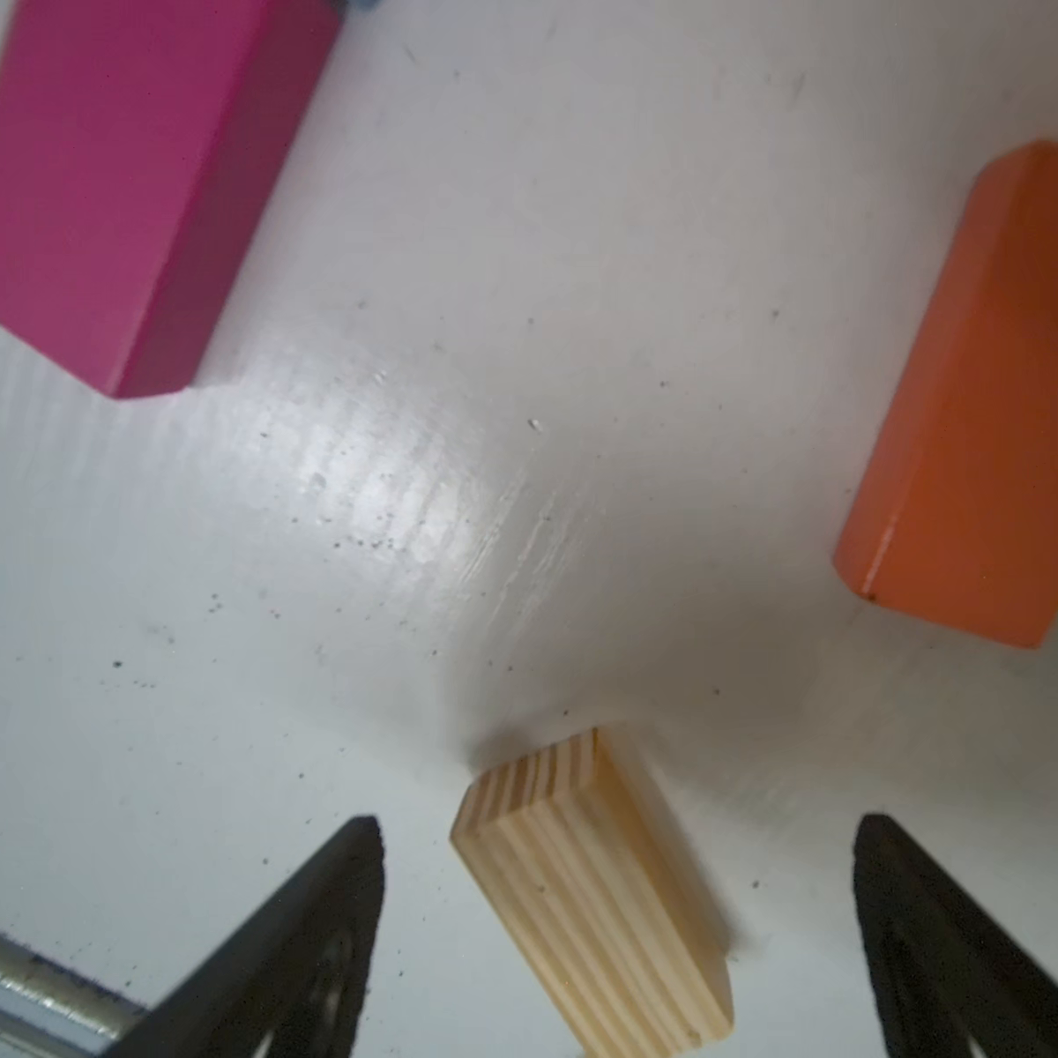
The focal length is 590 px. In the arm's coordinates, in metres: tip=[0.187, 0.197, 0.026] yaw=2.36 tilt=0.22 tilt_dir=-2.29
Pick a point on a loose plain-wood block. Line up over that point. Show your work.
Loose plain-wood block: pixel (594, 888)
Where the gripper would land: (617, 800)
Gap right in the picture ~ -0.004 m
Gap up in the picture ~ -0.016 m
Picture right, in the arm's axes = (cos(yaw), sin(yaw)) = (cos(2.36), sin(2.36)) = (-0.710, 0.704)
Picture up, in the arm's axes = (-sin(yaw), cos(yaw)) = (-0.704, -0.710)
Move = gap right * picture right + gap up * picture up = -0.004 * (-0.710, 0.704) + (-0.016) * (-0.704, -0.710) = (0.014, 0.009) m
New position = tip + move = (0.187, 0.197) + (0.014, 0.009) = (0.201, 0.206) m
Length of the move = sqrt(0.014**2 + 0.009**2) = 0.017 m
Lined up already (within 0.02 m)? 0.017 < 0.02, so yes
